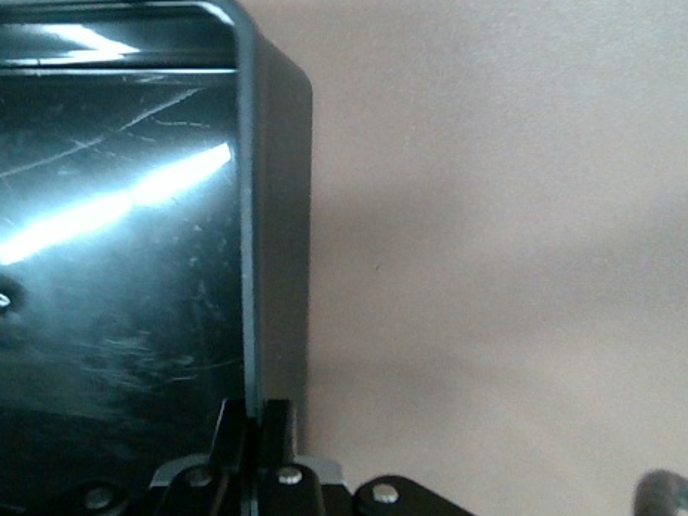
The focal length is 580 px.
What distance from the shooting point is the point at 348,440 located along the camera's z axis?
253 millimetres

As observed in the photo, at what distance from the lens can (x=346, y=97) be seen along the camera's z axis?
0.22m

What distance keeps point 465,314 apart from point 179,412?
0.13 m

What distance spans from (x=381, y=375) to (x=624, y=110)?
13.7cm

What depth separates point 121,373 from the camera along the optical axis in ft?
0.84

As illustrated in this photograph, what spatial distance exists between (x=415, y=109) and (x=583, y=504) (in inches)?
6.74

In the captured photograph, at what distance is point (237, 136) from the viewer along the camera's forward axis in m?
0.22

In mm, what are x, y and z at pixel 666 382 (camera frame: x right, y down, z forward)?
(120, 46, 228)

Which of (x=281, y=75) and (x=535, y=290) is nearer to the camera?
(x=281, y=75)

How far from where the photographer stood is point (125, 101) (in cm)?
22.2

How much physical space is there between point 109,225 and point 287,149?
10.9cm

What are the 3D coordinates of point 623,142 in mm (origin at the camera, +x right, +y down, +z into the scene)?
(100, -42, 212)

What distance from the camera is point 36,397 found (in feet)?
0.89

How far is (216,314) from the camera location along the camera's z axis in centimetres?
24.1

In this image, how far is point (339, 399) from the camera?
0.817 feet

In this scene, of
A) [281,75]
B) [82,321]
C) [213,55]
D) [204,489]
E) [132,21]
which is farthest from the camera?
[82,321]

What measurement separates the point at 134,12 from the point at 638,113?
0.567ft

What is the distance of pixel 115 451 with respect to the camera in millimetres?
270

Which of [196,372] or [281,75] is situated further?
[196,372]

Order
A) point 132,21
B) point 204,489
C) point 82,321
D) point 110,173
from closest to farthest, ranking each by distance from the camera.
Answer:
point 204,489, point 132,21, point 110,173, point 82,321

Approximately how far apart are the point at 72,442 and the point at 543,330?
8.71 inches

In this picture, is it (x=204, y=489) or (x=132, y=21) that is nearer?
(x=204, y=489)

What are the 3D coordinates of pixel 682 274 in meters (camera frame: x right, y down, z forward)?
(0.122, 0.006, 0.219)
